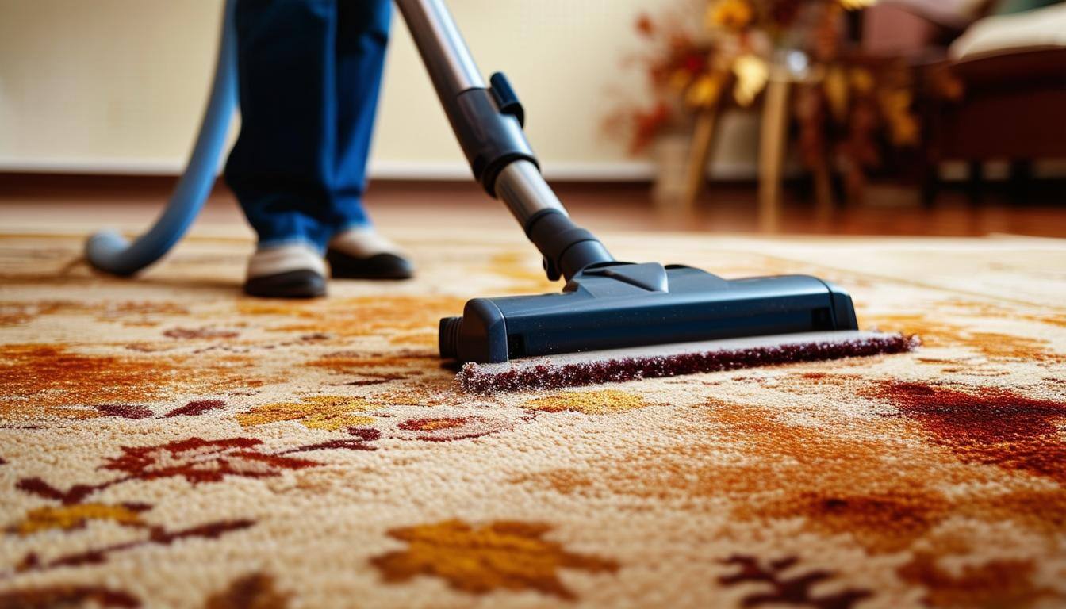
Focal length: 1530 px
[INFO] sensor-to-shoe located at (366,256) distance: 8ft
